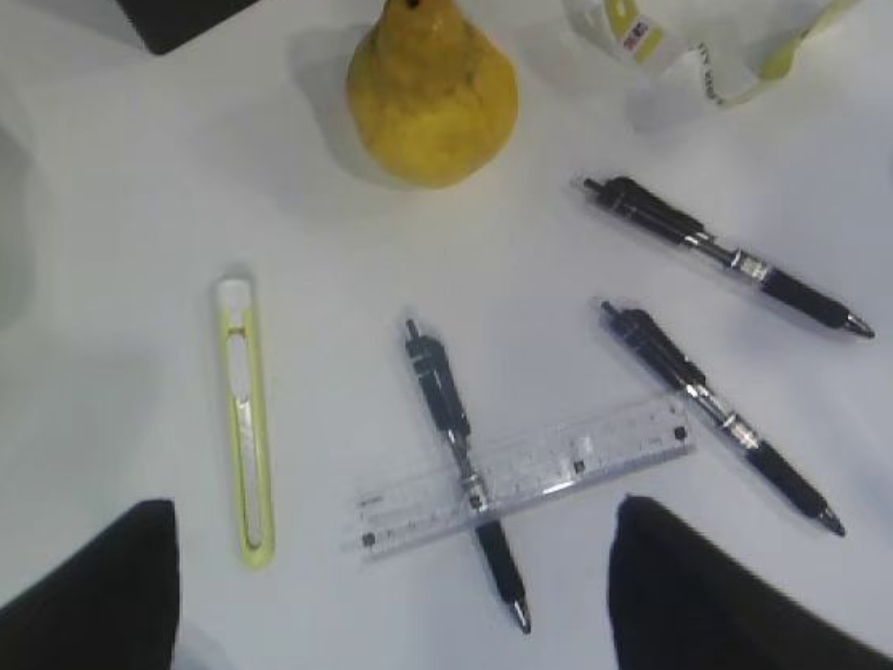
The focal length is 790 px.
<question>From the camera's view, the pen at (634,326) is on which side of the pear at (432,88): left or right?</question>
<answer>right</answer>
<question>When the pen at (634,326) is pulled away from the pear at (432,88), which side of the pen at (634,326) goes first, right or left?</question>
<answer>right</answer>
